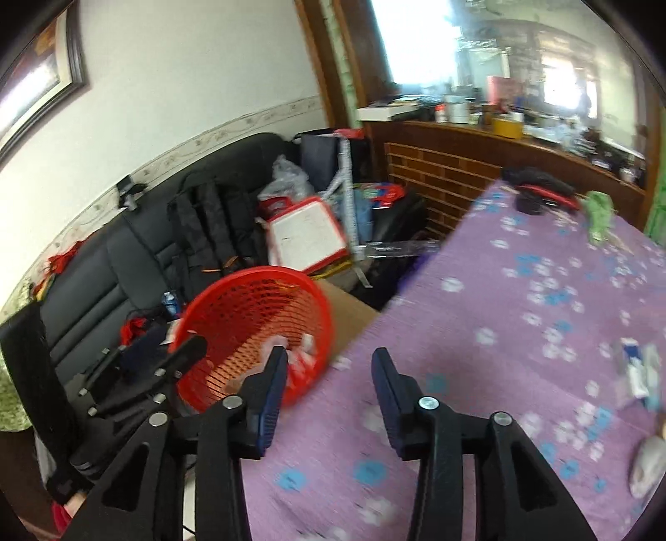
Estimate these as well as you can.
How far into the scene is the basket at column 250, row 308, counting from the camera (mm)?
376 mm
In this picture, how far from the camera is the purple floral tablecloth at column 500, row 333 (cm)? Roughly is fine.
24 cm
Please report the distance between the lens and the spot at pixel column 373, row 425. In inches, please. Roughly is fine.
8 in
